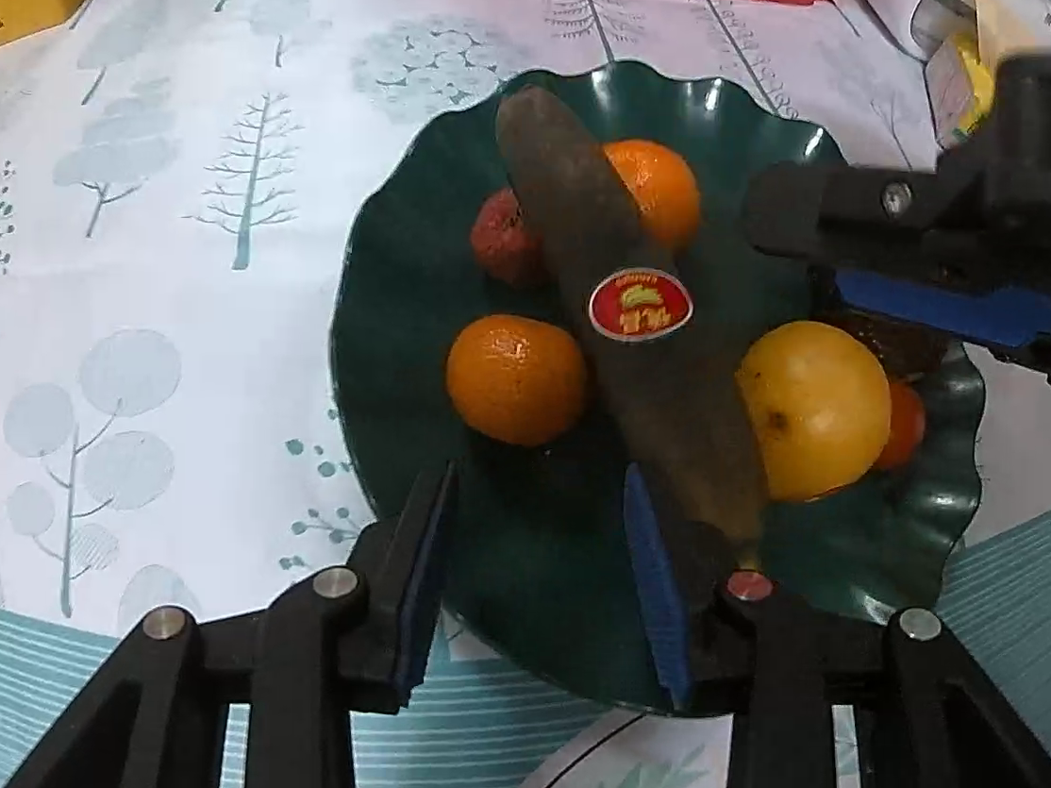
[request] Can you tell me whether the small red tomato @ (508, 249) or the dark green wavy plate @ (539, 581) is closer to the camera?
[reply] dark green wavy plate
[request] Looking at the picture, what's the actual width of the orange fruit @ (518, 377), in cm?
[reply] 3.8
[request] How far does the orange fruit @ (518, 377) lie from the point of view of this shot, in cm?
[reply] 14.7
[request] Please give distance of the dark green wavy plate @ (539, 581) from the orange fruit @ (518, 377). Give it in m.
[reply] 0.056
